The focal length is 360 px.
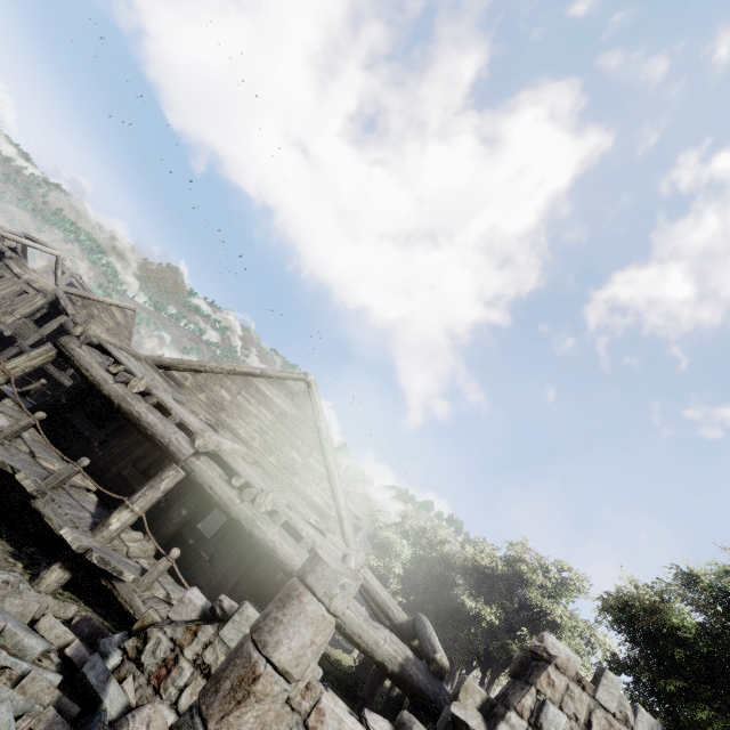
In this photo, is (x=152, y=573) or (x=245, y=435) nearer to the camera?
(x=152, y=573)

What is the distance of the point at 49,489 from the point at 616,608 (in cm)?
1176

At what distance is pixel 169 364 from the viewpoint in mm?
11523

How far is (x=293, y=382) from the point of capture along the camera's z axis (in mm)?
11797

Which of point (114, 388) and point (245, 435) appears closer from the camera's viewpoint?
point (114, 388)

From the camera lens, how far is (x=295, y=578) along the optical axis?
3.10 metres

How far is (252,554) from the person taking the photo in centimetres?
917

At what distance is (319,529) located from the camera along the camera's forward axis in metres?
9.64

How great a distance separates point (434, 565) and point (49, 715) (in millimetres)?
18970

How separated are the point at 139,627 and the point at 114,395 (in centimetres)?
513

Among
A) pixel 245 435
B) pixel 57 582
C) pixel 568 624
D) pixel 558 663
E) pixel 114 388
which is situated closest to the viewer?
pixel 558 663

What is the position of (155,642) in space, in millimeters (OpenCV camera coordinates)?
(-2661, 3531, 4641)

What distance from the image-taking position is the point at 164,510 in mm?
9156

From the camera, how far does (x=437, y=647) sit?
24.1ft

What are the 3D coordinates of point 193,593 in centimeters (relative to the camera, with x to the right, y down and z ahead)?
(-248, 330, 527)

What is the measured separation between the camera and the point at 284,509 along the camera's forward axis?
8156 mm

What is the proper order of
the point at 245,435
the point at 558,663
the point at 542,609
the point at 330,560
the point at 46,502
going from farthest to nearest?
the point at 542,609, the point at 245,435, the point at 46,502, the point at 558,663, the point at 330,560

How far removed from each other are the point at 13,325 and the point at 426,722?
912 inches

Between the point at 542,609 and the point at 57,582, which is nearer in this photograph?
the point at 57,582

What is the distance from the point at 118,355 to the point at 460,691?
997 cm

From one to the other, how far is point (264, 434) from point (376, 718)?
7.29 m

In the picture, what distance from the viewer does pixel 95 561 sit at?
6.20m

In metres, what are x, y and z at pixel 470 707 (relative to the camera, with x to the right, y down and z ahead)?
(1.52, 4.94, 5.26)
